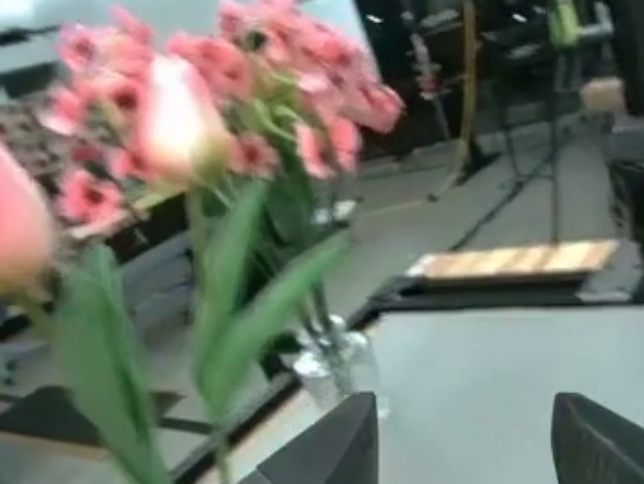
### In the camera's view, would moving the gripper a little to the right bring it sideways nearer to the leaf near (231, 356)?
no

### Would a small leftward step of the gripper, as seen by the wrist camera, shrink its side-to-side gap to the leaf?
yes

